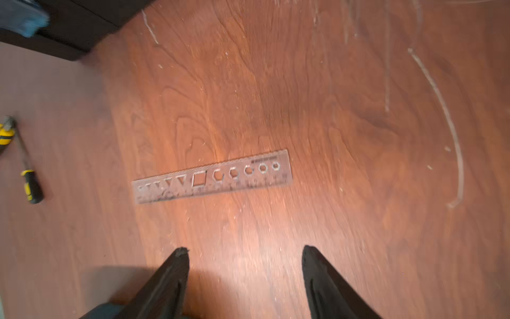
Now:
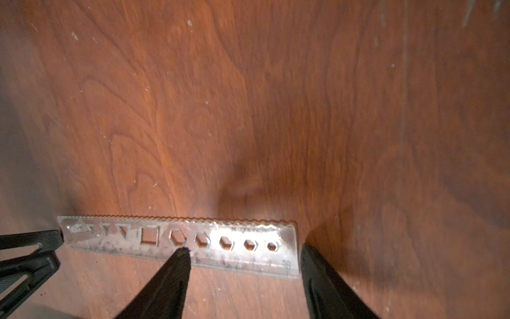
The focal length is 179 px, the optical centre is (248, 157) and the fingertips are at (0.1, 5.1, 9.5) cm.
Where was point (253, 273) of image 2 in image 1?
[265, 187]
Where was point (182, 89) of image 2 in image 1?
[222, 86]
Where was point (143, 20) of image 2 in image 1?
[201, 54]
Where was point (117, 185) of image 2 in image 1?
[178, 150]
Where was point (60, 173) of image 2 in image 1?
[137, 151]
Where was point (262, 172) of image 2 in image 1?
[266, 123]
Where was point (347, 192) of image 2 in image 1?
[310, 125]
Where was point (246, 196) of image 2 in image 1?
[259, 139]
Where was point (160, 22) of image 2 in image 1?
[210, 54]
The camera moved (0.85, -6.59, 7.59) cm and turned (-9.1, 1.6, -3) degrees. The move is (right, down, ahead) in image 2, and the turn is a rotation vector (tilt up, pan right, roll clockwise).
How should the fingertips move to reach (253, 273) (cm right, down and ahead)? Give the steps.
In image 1: (265, 187)
Lens distortion: small
With the camera's turn undone = (265, 187) rotated by (9.1, -1.6, 3) degrees = (259, 159)
Shift in y = 159 - 273 = -114 px
Pixels from centre = 159 - 157 = 2 px
Depth = (focal length * move down - pixels from centre * move ahead) / shift = (179 * (-6.59) - 2 * 7.59) / (-114) = (-1179.61 - 15.18) / (-114) = -1194.79 / (-114) = 10.5 cm
Right of the camera ~ 0.3 cm
Down from the camera ~ 6.3 cm
From the fingertips = (right, down, depth) - fingertips = (0.3, 6.3, 10.5) - (0.1, 5.1, 9.5) = (0.2, 1.2, 1.0) cm
Would the fingertips close on that exact spot? maybe
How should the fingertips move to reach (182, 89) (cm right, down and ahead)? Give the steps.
In image 1: (222, 86)
Lens distortion: small, but non-square pixels can throw off triangulation
Estimated depth ~ 10.0 cm
Right of the camera ~ -3.7 cm
Down from the camera ~ -3.5 cm
From the fingertips = (right, down, depth) - fingertips = (-3.7, -3.5, 10.0) - (0.1, 5.1, 9.5) = (-3.8, -8.6, 0.5) cm
Would the fingertips close on that exact spot? no
